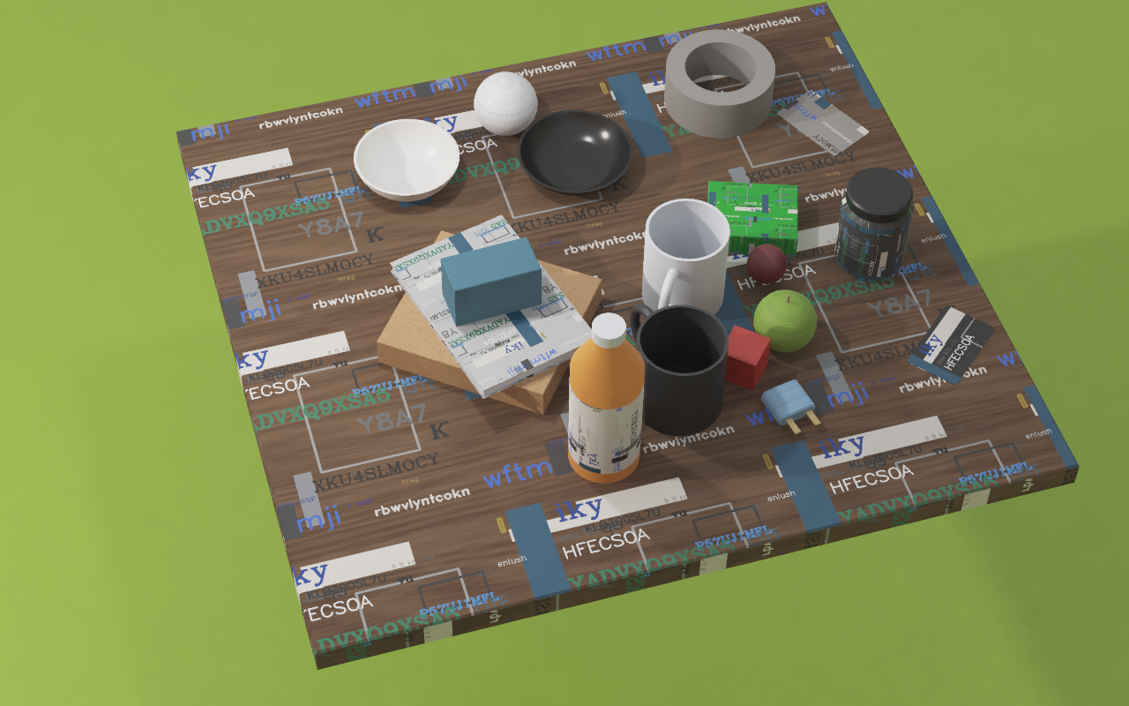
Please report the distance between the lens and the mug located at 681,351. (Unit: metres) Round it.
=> Roughly 2.2 m
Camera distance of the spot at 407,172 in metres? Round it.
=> Roughly 2.3 m
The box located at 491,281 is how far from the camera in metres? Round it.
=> Roughly 2.1 m
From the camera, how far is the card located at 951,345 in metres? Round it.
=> Roughly 2.2 m
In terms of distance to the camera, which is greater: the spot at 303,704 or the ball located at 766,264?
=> The spot at 303,704
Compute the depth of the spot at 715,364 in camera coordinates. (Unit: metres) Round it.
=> Roughly 2.1 m
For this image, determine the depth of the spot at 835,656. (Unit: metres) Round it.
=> Roughly 2.8 m
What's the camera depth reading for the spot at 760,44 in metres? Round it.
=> Roughly 2.4 m
